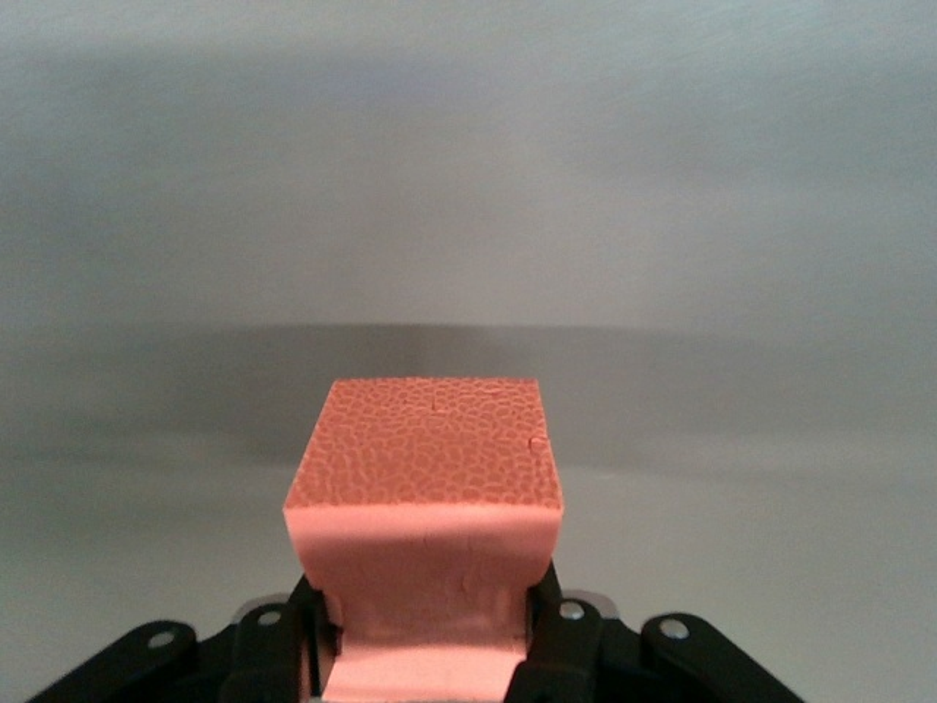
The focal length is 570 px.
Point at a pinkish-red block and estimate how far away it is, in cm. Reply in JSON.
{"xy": [425, 506], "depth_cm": 11.8}
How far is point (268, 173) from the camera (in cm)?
19.7
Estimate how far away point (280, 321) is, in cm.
22.4
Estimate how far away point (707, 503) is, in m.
0.27
